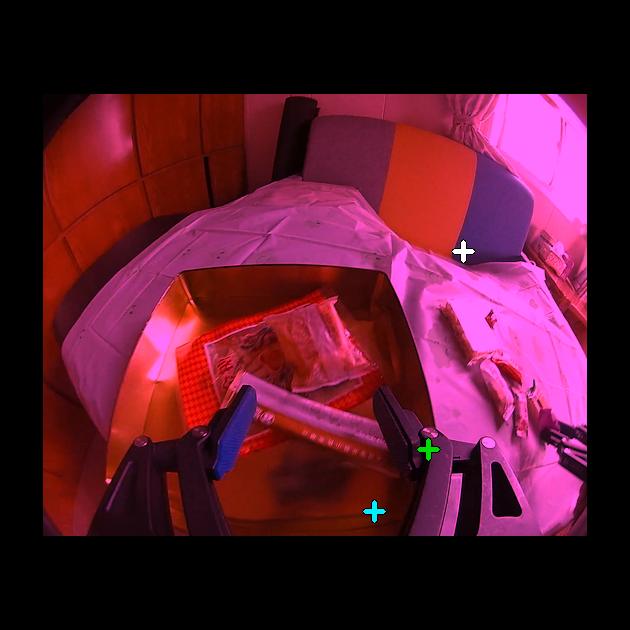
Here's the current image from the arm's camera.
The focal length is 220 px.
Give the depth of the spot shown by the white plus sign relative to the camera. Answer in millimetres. ~771 mm
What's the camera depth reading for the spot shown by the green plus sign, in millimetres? ~62 mm
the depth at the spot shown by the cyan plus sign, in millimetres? ~123 mm
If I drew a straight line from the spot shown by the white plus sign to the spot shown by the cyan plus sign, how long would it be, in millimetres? ~1003 mm
